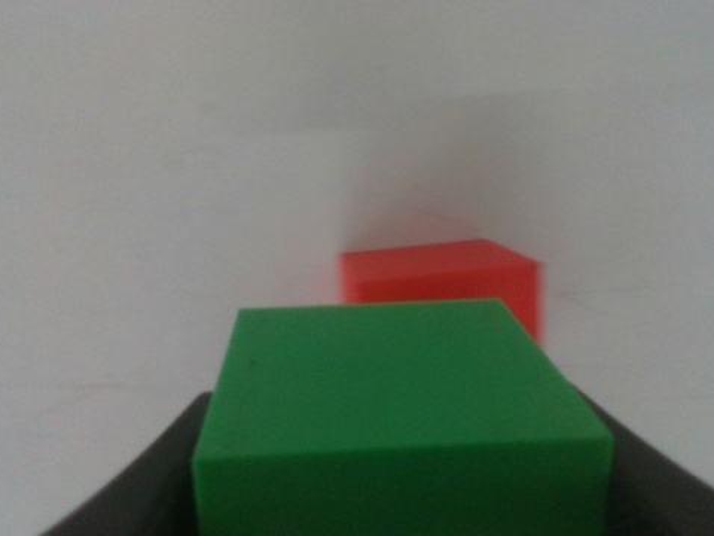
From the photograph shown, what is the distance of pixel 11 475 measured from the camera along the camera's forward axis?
224 mm

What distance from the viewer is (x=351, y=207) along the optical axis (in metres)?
0.22

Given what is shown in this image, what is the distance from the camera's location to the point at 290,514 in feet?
0.28

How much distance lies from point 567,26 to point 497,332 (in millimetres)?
134

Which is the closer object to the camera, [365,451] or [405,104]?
[365,451]

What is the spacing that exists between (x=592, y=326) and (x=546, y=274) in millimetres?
26

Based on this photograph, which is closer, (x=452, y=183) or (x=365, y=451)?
(x=365, y=451)

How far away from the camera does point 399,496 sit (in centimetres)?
8.7

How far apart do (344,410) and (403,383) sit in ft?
0.04

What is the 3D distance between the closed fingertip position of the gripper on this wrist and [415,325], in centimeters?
2.3

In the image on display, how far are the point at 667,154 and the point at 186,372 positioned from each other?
0.583 feet

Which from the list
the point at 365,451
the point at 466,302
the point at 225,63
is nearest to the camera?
the point at 365,451

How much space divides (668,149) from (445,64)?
0.08 m

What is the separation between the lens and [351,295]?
0.19 meters

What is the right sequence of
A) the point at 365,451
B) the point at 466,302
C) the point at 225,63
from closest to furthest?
the point at 365,451 → the point at 466,302 → the point at 225,63

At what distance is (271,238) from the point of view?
0.722ft

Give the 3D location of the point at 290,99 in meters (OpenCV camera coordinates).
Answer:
(-0.021, -0.053, 0.214)

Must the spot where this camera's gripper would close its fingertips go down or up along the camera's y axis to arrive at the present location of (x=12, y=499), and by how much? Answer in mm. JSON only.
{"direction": "down", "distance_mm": 47}

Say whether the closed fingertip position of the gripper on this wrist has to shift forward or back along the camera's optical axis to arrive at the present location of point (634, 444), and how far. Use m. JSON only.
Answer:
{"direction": "back", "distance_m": 0.030}

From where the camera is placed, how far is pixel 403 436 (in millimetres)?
88

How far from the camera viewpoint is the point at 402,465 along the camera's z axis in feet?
0.28

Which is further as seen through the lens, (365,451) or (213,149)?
(213,149)

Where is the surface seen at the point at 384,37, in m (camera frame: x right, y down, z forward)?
(0.009, -0.073, 0.214)

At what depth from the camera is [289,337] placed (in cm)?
12.9

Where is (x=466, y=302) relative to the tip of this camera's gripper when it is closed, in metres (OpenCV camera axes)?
(0.017, -0.021, 0.031)

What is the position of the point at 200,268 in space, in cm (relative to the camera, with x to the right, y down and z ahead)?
(-5.1, 0.0, 21.9)

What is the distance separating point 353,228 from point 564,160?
7.5 cm
